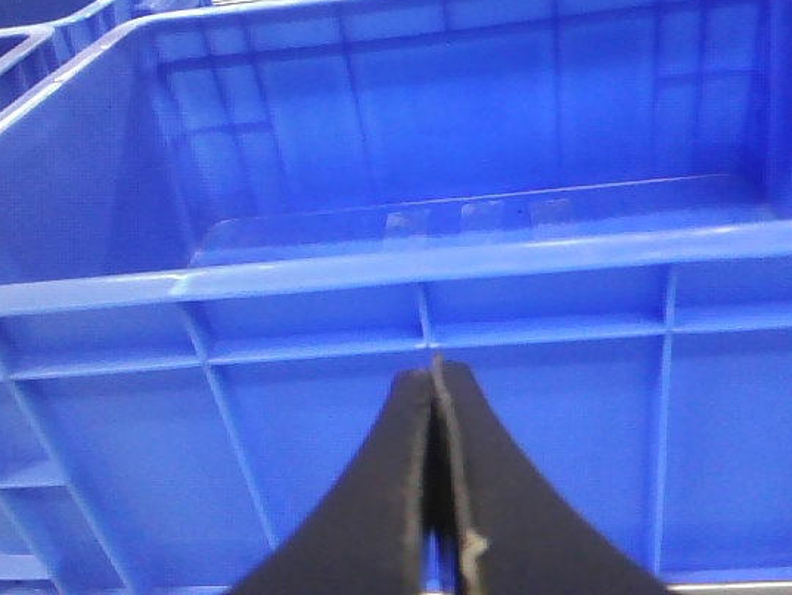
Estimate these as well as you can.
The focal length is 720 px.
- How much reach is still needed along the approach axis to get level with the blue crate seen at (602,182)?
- ~0.392 meters.
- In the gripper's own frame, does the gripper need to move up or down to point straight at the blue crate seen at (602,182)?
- Down.
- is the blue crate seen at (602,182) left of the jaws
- No.
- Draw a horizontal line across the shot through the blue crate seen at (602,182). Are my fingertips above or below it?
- Below.
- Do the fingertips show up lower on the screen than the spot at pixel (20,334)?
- Yes.
